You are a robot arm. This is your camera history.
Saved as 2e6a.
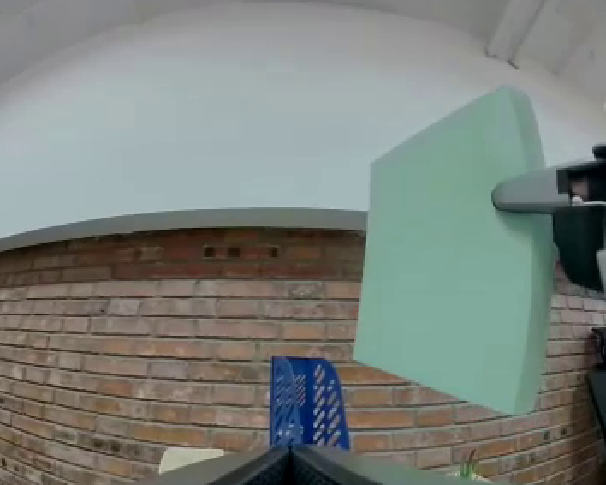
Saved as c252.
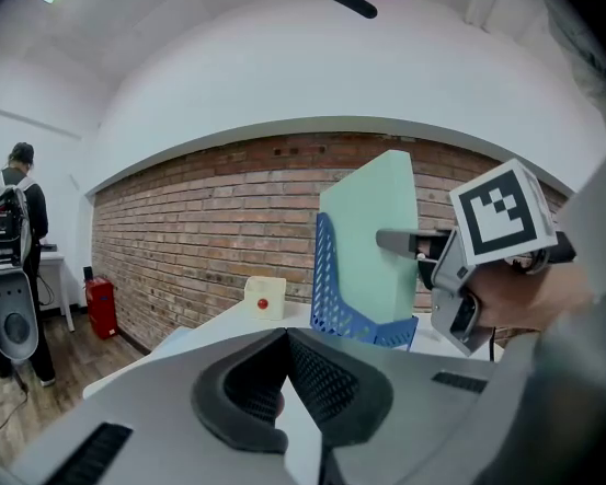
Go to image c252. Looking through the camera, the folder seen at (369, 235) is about 10.4 inches away.
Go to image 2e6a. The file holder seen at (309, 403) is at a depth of 15.5 inches.
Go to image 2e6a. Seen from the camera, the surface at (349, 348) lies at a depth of 24.7 inches.
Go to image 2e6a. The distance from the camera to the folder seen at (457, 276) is 9.5 inches.
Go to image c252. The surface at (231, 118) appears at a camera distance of 21.8 inches.
